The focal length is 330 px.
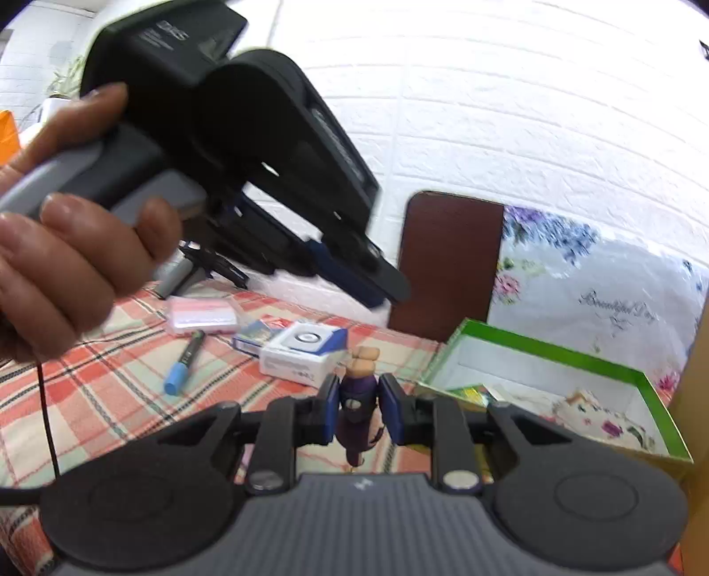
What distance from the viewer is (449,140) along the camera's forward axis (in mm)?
495

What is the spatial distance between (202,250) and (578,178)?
66.6cm

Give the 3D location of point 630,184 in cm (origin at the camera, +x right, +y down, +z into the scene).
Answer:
(46.4, -21.4, 40.3)

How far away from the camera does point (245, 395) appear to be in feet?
1.017

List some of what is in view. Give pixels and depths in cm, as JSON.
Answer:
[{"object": "plaid-covered desk", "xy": [111, 377], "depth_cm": 27.2}]

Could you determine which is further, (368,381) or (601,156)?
(601,156)

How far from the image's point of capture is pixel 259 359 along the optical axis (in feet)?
1.267

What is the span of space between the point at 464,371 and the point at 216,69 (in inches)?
16.78

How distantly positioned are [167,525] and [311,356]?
1.013 feet

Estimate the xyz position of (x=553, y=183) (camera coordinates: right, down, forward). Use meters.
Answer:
(0.314, -0.206, 0.455)

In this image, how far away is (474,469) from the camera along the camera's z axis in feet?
0.196

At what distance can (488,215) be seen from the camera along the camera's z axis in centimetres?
48.7

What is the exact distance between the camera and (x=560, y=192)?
0.455 meters

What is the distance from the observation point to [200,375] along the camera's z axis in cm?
32.3

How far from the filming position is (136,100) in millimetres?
78

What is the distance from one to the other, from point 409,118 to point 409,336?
0.380 meters

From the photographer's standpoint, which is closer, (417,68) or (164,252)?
(164,252)

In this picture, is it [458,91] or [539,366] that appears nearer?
[539,366]
